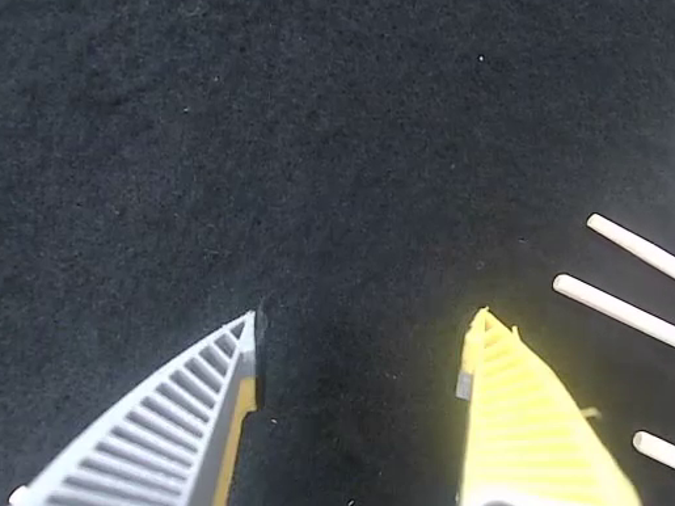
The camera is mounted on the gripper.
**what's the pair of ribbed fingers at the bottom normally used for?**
Gripping and picking up objects

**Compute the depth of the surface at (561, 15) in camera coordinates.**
21.2 centimetres.

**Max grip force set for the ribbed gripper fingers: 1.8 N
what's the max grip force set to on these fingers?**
1.8 N

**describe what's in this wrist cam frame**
Two ribbed gripper fingers, one grey and one yellow, are open over a black fabric-like surface with a few pale thin sticks at the right edge.

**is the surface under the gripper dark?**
Yes, it's black

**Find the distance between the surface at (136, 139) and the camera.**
17.4 centimetres.

